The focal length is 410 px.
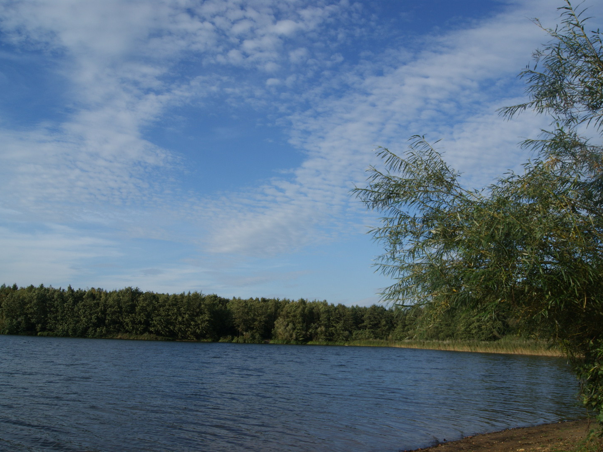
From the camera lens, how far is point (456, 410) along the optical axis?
20.1 metres

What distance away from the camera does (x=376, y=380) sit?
3179 centimetres

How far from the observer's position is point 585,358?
8.56m

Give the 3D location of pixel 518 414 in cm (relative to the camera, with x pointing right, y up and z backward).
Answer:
(1014, -883, -1918)

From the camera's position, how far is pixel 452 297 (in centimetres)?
700

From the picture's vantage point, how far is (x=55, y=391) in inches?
857

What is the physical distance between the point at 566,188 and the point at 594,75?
224 centimetres

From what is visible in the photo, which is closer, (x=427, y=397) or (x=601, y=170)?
(x=601, y=170)

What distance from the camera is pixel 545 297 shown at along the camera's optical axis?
6.79 meters

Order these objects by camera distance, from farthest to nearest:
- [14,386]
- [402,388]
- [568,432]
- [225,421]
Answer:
[402,388]
[14,386]
[225,421]
[568,432]

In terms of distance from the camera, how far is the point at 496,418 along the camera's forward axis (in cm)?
1817

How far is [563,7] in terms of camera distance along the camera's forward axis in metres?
7.64

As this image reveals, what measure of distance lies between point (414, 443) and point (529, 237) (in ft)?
34.0

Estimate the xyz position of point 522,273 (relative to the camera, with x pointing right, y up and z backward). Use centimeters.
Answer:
(352, -75, -652)

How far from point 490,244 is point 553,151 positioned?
9.39 ft

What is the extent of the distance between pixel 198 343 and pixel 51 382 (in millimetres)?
56339

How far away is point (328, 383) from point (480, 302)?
24.0 m

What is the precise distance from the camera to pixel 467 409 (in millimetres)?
20307

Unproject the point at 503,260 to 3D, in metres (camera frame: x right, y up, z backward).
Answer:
(3.28, -0.56, -6.65)

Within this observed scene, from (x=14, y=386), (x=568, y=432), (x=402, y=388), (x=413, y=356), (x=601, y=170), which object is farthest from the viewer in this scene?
(x=413, y=356)

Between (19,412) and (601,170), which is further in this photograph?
(19,412)

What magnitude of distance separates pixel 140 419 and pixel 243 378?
14408mm

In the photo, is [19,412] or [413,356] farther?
[413,356]
